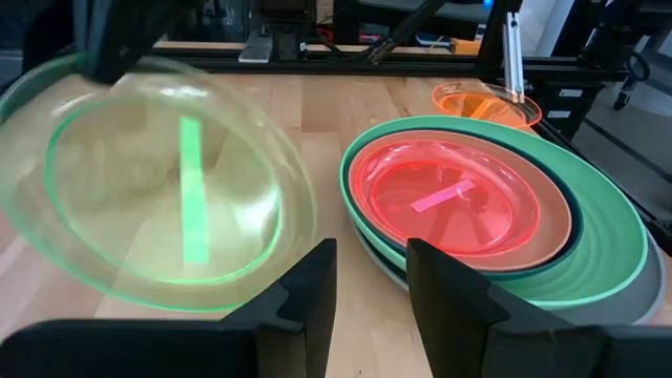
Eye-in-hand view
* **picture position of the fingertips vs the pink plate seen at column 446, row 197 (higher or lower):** lower
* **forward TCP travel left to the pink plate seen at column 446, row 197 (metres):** 0.21
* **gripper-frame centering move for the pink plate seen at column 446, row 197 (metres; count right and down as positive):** 0.09, 0.06
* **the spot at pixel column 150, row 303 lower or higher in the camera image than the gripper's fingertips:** lower
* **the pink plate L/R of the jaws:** right
